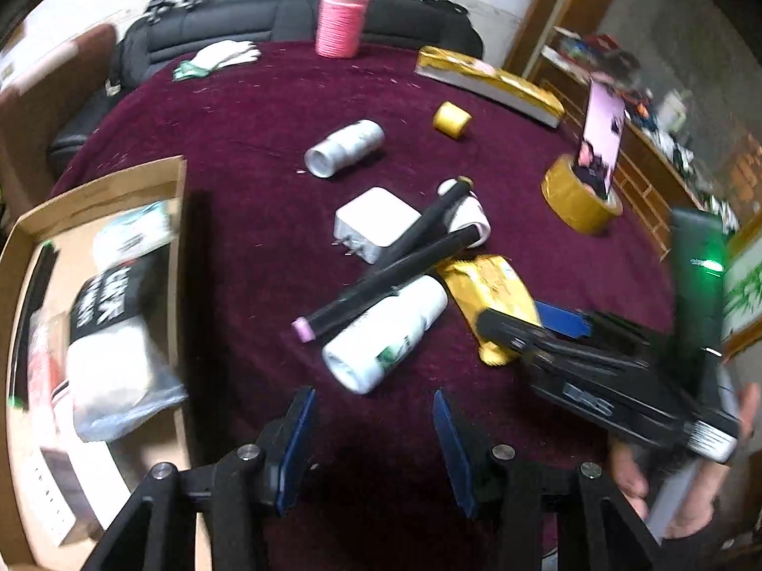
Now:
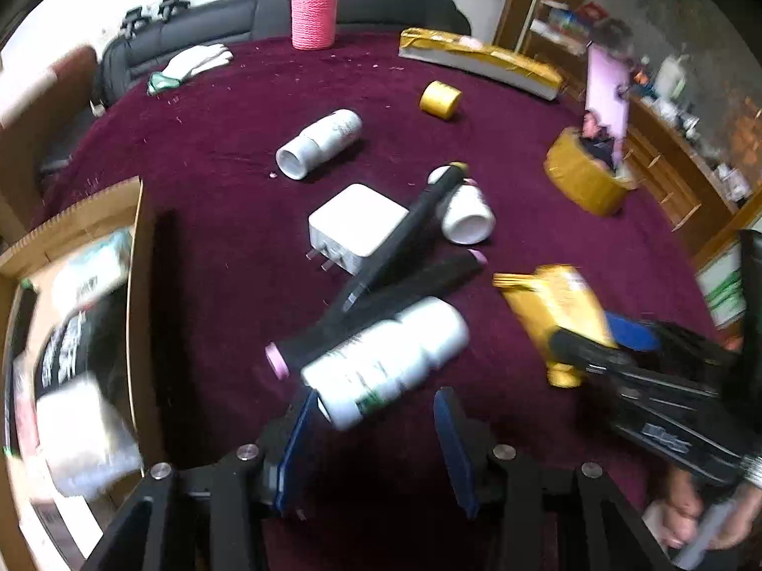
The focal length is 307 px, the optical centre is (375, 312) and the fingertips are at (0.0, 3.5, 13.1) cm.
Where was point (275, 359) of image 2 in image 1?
[300, 327]
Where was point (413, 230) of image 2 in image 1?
[425, 231]
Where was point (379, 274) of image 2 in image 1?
[396, 262]
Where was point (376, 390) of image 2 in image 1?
[392, 352]
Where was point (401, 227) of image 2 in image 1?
[415, 227]
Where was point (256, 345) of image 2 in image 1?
[283, 315]
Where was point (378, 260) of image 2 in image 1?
[395, 251]
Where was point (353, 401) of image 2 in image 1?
[374, 359]
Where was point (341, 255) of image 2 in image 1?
[362, 245]
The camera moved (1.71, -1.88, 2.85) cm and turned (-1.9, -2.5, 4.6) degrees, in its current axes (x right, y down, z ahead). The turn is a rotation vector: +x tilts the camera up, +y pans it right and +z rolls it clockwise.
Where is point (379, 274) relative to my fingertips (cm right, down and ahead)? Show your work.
Match in image 1: (396, 262)
Lens distortion: small
Without the rotation = (396, 262) rotated by (1.9, 2.5, -4.6) degrees = (405, 249)
Shift in x = 405 - 379 = 26 px
Pixels from centre = 405 - 375 = 30 px
Depth = (focal length × move right - pixels from centre × move ahead) / shift = (307 × 1.71 - 30 × 2.85) / 26 = (524.97 - 85.5) / 26 = 439.47 / 26 = 16.9 cm
Right of the camera = (x - centre x) × depth / focal length = (379 - 375) × 16.9 / 307 = 0.2 cm
Down from the camera = (y - centre y) × depth / focal length = (274 - 312) × 16.9 / 307 = -2.1 cm
Offset = (right, down, depth) - fingertips = (0.2, -2.1, 16.9) - (0.0, 3.5, 13.1) = (0.2, -5.6, 3.8) cm
Is that point where the fingertips would close? no
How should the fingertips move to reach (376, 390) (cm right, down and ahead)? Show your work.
Match in image 1: (392, 352)
Lens distortion: small
Without the rotation = (392, 352) rotated by (1.9, 2.5, -4.6) degrees = (408, 340)
Shift in y = 340 - 390 = -50 px
Pixels from centre = 340 - 312 = 28 px
Depth = (focal length × move down - pixels from centre × move ahead) / shift = (307 × (-1.88) - 28 × 2.85) / (-50) = (-577.16 - 79.8) / (-50) = -656.96 / (-50) = 13.1 cm
Right of the camera = (x - centre x) × depth / focal length = (376 - 375) × 13.1 / 307 = 0.0 cm
Down from the camera = (y - centre y) × depth / focal length = (390 - 312) × 13.1 / 307 = 3.3 cm
Offset = (right, down, depth) - fingertips = (0.0, 3.3, 13.1) - (0.0, 3.5, 13.1) = (0.0, -0.2, 0.0) cm
Is that point where the fingertips would close? yes
